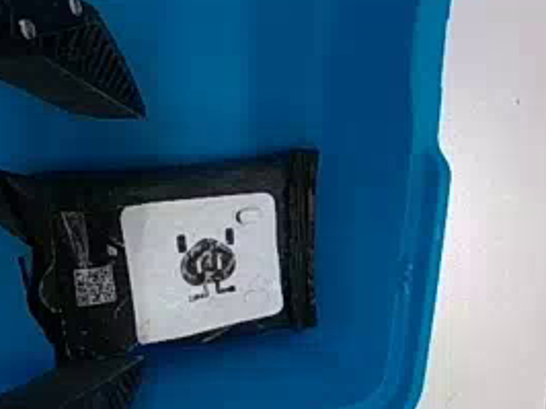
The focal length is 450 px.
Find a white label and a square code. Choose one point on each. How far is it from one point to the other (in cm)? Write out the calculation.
White label: at (206, 268), depth ~ 18.5 cm
Square code: at (95, 286), depth ~ 16.4 cm
Gap in the image plane ~ 3.7 cm
Depth gap = 18.5 - 16.4 = 2.1 cm
Total distance = sqrt(gap in the image plane**2 + depth gap**2) = sqrt(3.7**2 + 2.1**2) = 4.3 cm
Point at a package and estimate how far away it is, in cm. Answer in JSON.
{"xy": [109, 247], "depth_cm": 16.7}
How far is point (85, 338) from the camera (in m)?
0.16
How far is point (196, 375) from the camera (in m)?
0.20
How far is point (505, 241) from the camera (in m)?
0.29
